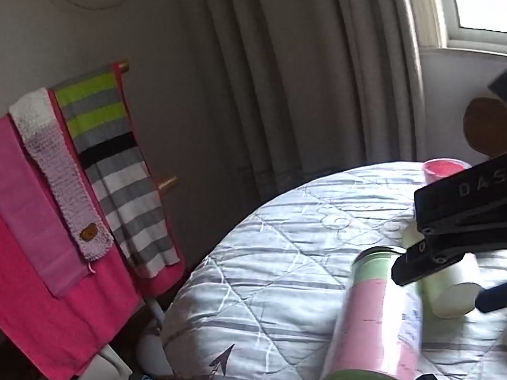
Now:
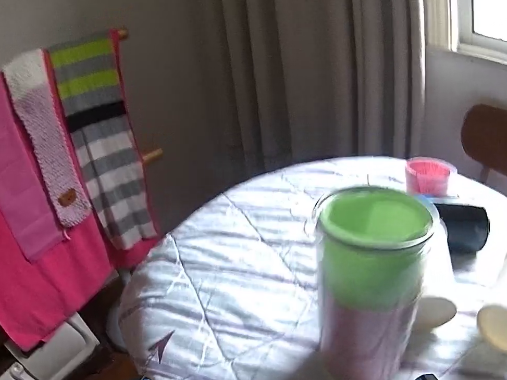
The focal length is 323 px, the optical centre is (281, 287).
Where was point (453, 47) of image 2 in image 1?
[443, 44]
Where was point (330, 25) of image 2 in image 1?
[324, 38]
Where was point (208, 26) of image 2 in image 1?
[204, 52]
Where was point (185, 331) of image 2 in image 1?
[245, 343]
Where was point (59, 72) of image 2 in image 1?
[66, 110]
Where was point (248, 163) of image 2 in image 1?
[260, 182]
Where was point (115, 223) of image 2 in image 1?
[138, 253]
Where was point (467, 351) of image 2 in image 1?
[506, 328]
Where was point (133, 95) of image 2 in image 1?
[140, 126]
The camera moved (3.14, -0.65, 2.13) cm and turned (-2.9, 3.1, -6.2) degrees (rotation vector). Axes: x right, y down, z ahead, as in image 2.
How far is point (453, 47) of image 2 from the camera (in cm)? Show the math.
Same point in image 1: (443, 44)
Lens distortion: too large to triangulate
Estimated depth ≈ 65.1 cm
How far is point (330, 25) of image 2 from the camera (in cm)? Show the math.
Same point in image 1: (324, 38)
Lens distortion: too large to triangulate
Estimated depth ≈ 72.1 cm
